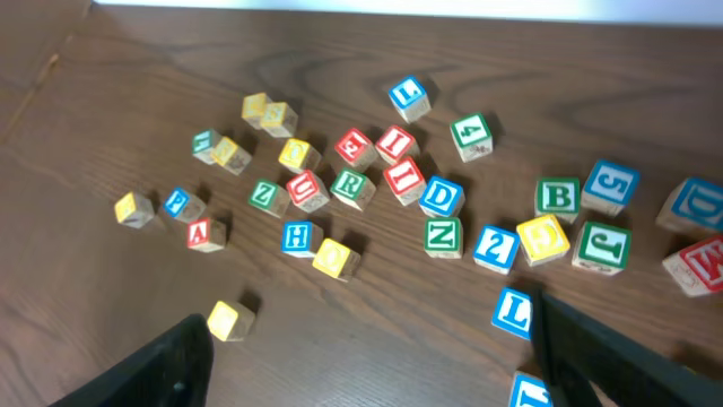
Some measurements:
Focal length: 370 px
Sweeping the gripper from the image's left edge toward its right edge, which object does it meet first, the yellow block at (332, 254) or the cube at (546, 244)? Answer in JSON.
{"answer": "the yellow block"}
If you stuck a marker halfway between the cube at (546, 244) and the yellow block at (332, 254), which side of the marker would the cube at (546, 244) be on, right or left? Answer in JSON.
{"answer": "right"}
